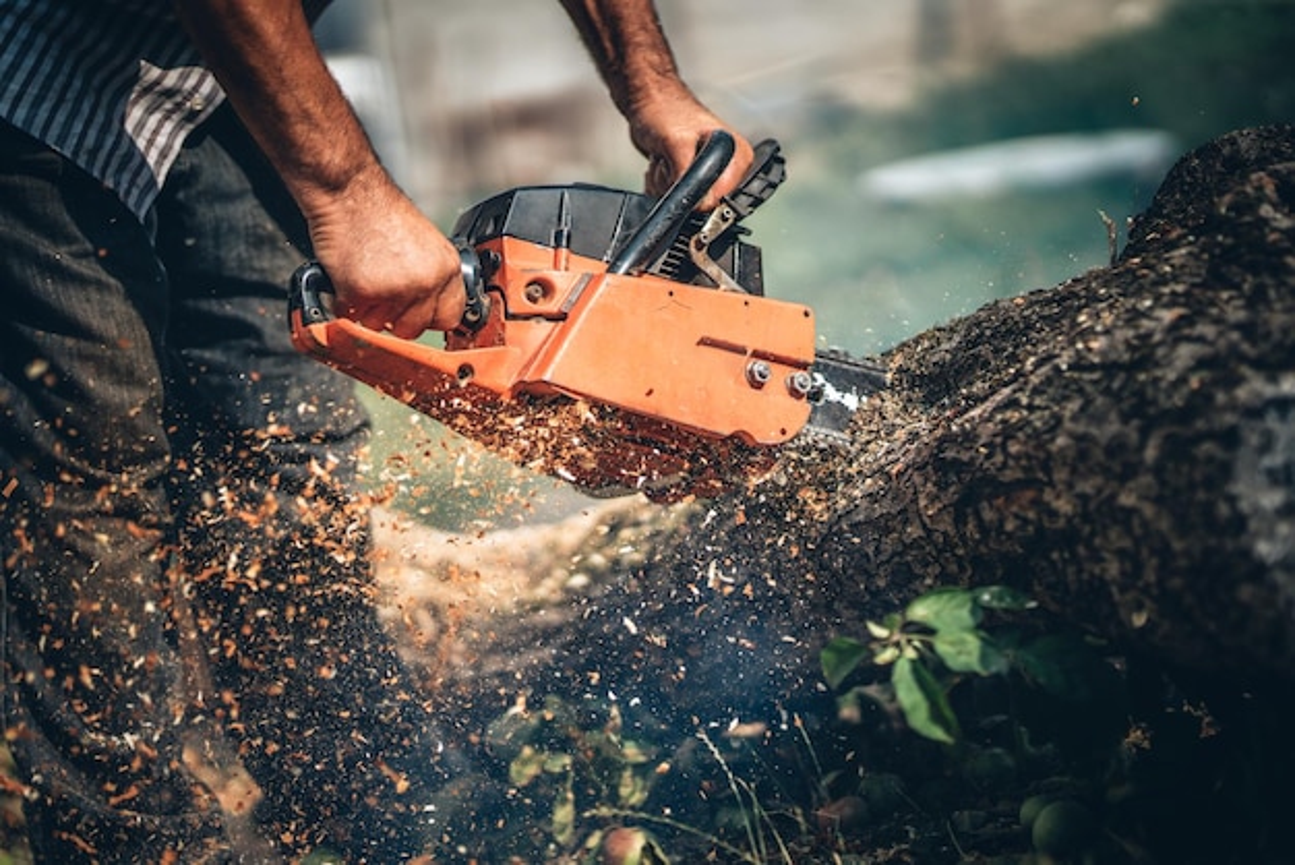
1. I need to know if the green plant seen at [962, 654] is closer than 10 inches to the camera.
no
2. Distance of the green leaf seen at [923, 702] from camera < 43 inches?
yes
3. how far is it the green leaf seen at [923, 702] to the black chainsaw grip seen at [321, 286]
approx. 21.4 inches
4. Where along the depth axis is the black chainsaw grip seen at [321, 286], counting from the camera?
approx. 36.8 inches
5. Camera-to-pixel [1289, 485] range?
approx. 28.0 inches
